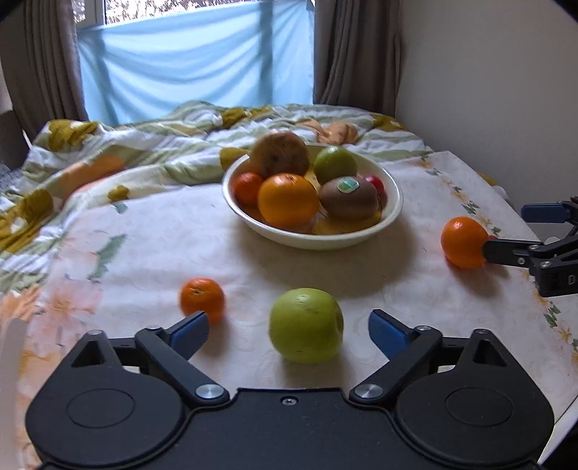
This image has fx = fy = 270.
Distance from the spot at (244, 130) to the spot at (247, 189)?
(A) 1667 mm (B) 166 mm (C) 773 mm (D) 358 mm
C
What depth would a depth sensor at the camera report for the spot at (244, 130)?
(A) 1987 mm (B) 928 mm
B
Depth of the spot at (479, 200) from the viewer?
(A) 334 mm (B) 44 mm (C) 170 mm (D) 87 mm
A
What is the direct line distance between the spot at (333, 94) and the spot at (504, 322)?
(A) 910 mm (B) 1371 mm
B
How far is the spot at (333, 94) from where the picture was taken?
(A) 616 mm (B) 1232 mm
B
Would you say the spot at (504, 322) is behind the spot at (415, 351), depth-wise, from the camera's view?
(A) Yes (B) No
A
